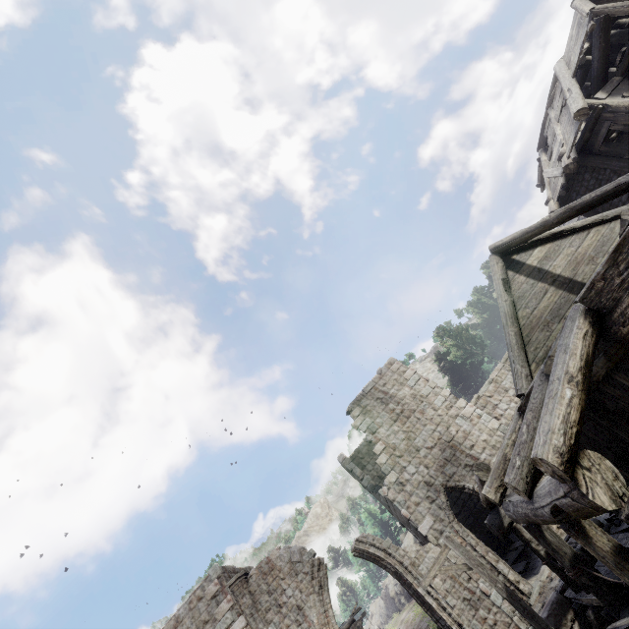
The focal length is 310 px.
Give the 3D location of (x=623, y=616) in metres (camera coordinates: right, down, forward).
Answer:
(5.75, 5.63, 5.86)

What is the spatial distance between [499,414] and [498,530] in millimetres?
8707

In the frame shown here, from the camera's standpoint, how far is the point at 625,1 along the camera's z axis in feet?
41.4

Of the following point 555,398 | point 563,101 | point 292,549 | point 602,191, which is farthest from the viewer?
point 563,101

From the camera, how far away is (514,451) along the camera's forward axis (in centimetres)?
584

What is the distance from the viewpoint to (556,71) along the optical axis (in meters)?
16.2

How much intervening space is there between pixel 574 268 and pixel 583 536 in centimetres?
834

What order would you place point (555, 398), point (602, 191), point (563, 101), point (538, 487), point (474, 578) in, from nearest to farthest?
1. point (555, 398)
2. point (538, 487)
3. point (602, 191)
4. point (474, 578)
5. point (563, 101)

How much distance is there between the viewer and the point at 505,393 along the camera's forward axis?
1653 cm

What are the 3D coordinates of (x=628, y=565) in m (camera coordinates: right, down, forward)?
(4.59, 3.67, 4.60)

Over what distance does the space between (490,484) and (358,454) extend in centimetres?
1449

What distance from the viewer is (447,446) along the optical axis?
14.7 meters

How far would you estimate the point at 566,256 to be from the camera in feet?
34.5

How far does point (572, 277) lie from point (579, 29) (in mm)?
13179

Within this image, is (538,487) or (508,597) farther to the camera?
(508,597)

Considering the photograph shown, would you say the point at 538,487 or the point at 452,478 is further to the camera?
the point at 452,478

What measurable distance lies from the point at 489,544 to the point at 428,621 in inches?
572

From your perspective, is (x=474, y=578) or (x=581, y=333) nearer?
(x=581, y=333)

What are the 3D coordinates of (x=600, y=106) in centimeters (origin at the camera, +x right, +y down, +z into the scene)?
(1198, -870, 1316)

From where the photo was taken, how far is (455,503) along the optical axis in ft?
58.2

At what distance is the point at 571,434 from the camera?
3.78 m

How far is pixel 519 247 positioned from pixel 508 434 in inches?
264

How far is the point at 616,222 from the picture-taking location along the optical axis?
10664mm
